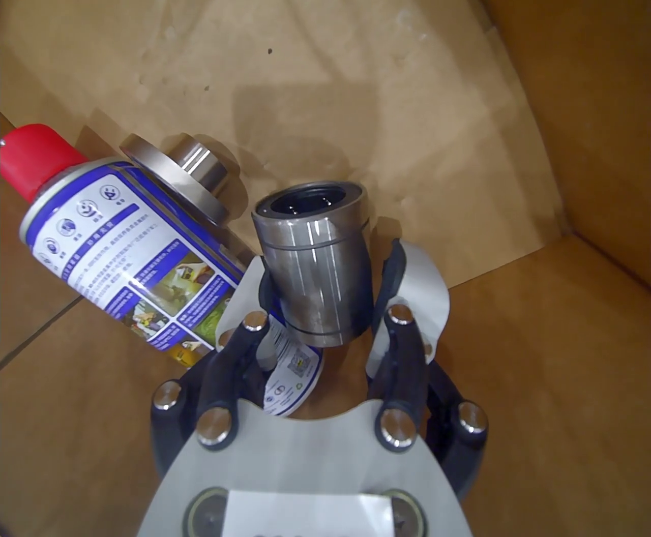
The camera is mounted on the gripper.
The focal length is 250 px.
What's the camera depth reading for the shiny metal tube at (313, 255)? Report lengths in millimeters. 86 millimeters
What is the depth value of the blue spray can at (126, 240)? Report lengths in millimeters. 99 millimeters
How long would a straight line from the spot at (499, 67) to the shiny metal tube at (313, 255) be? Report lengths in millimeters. 110 millimeters
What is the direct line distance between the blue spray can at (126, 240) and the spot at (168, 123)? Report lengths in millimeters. 65 millimeters
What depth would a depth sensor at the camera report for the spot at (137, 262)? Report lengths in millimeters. 100 millimeters
